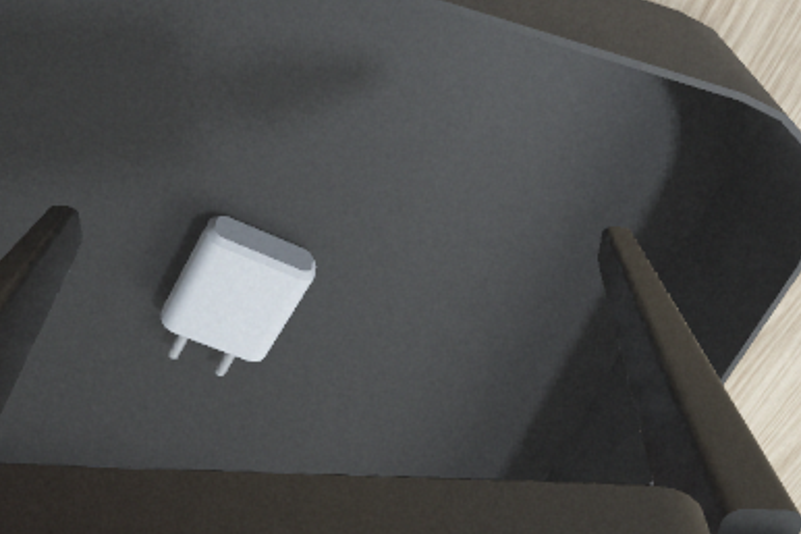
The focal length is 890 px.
- Is the charger @ [237, 291] left or right of the robot hand?
a: left
b: right
- a
- Give me the side offset to the bin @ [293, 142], measured from the fingertips.
a: left by 1 inch
b: right by 1 inch
- a
- In the gripper's frame of reference, is the charger @ [237, 291] up or down from the jaws' axis, and how much?
a: down by 3 inches
b: up by 3 inches
- a
- Tell me the along-axis distance from the gripper's tips to the bin.
a: 9 inches
b: 4 inches
c: 40 inches
d: 19 inches
- b
- Fingertips: closer than 2 inches to the point at [142, 154]?
a: No
b: Yes
- a
- From the fingertips, how far forward (along the gripper axis) is the charger @ [237, 291]? No need to be exact.
- 4 inches
- 2 inches forward along the gripper axis — would that still leave it short of the point at [679, 300]?
a: No
b: Yes
- b
- Is the point at [679, 300] found on the right side of the jaws from the camera's view?
a: No
b: Yes
- b
